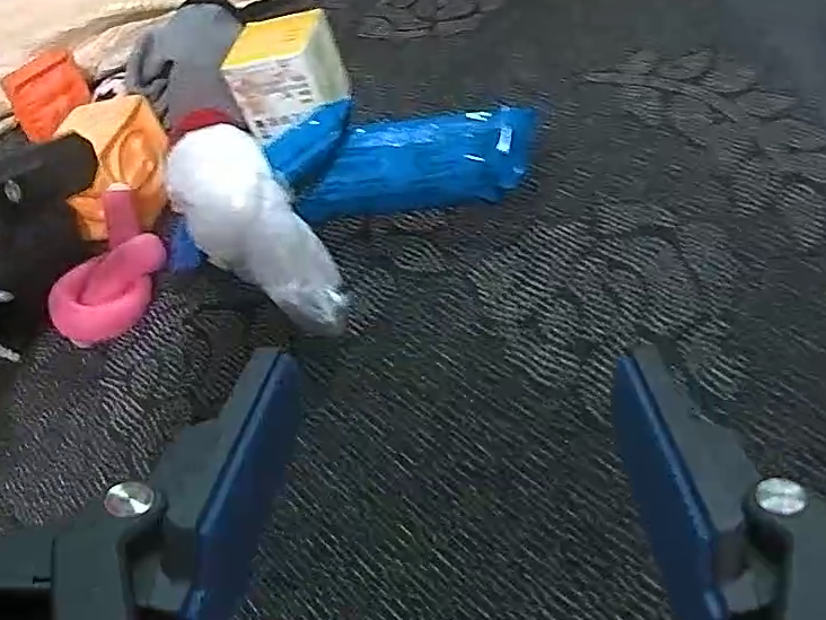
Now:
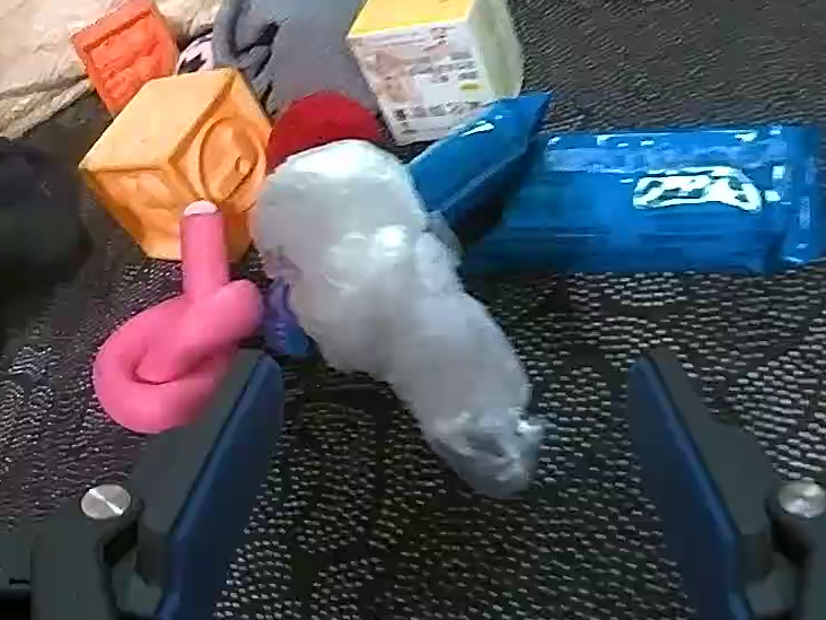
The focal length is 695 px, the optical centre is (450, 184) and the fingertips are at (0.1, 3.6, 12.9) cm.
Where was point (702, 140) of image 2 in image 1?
[453, 120]
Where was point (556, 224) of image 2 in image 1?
[357, 178]
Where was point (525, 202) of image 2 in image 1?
[338, 167]
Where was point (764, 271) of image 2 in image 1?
[496, 200]
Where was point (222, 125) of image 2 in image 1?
[134, 136]
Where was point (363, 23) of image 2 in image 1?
[232, 58]
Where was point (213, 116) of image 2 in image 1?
[127, 129]
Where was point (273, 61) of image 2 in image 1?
[169, 89]
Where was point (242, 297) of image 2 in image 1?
[149, 243]
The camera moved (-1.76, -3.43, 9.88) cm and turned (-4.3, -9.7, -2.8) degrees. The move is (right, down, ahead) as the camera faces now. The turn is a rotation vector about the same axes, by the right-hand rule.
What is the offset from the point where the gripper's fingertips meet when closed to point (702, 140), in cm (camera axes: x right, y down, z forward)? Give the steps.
Match in image 1: (453, 120)
Lens distortion: too large to triangulate
Depth ≈ 18.0 cm
Right of the camera ≈ 6.8 cm
Down from the camera ≈ -1.2 cm
From the fingertips = (right, down, depth) − fingertips = (6.8, -1.2, 18.0) − (0.1, 3.6, 12.9) = (6.7, -4.8, 5.1) cm
Between the fingers? no
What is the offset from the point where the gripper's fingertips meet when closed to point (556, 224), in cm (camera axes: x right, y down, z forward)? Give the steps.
Match in image 1: (357, 178)
Lens distortion: small
With the camera's turn undone = (357, 178) rotated by (4.3, 9.7, 2.8) degrees = (477, 124)
Parallax in y = 124 − 224 = -100 px
Pixels from centre = 124 − 184 = -60 px
Depth = (focal length × move down − pixels from centre × move ahead) ÷ parallax = (695 × (-3.43) − (-60) × 9.88) ÷ (-100) = (-2383.85 − (-592.8)) ÷ (-100) = -1791.05 ÷ (-100) = 17.9 cm
Right of the camera = (x − centre x) × depth ÷ focal length = (556 − 450) × 17.9 ÷ 695 = 2.7 cm
Down from the camera = (y − centre y) × depth ÷ focal length = (224 − 184) × 17.9 ÷ 695 = 1.0 cm
From the fingertips = (right, down, depth) − fingertips = (2.7, 1.0, 17.9) − (0.1, 3.6, 12.9) = (2.6, -2.6, 5.0) cm
Between the fingers? no
